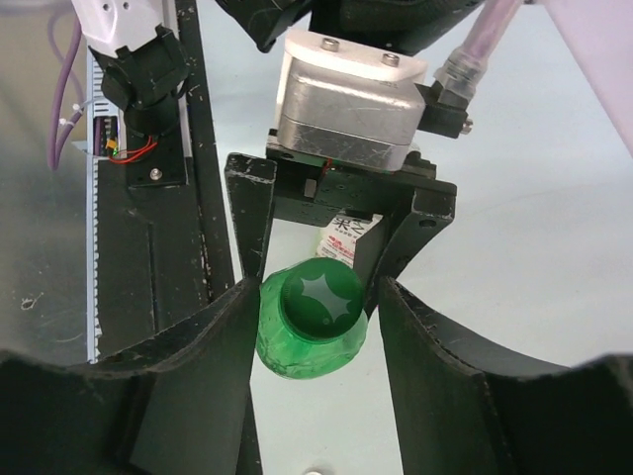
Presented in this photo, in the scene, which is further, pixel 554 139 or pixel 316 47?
pixel 554 139

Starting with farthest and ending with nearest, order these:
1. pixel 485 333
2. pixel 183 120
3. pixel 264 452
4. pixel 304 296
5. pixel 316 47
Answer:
pixel 183 120, pixel 485 333, pixel 264 452, pixel 304 296, pixel 316 47

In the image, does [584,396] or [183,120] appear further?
[183,120]

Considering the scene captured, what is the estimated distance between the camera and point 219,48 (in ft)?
1.99

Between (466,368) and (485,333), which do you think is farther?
(485,333)

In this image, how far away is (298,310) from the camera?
0.452ft

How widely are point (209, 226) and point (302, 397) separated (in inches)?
9.28

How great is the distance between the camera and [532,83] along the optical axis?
0.71m

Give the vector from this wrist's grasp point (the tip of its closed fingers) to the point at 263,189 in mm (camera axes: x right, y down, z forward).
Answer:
(-24, -39, 19)

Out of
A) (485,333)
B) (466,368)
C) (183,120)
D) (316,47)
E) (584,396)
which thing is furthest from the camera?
(183,120)

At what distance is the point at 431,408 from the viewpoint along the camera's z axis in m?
0.07

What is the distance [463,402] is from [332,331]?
0.269 feet

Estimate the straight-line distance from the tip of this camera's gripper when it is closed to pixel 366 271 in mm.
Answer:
72

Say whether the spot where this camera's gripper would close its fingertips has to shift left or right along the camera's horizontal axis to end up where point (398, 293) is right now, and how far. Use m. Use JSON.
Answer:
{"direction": "right", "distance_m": 0.025}

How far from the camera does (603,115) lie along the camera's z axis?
70.7 cm

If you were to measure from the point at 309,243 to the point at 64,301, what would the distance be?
0.28 meters

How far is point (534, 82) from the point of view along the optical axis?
70.8cm

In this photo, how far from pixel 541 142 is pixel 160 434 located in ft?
2.42

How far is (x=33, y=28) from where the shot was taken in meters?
0.56

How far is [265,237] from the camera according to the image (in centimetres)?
20.0

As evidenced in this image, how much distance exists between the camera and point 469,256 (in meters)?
0.54

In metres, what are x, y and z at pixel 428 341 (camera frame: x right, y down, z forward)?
(0.023, 0.022, 0.084)

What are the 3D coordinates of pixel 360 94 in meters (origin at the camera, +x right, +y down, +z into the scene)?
(0.011, -0.042, 0.110)

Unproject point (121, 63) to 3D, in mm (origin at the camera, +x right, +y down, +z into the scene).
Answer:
(-198, -174, 379)

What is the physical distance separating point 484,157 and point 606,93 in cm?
32.5

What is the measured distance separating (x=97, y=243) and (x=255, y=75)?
0.34m

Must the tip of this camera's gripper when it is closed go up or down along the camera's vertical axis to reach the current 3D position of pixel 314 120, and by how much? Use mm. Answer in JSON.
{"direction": "up", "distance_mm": 53}
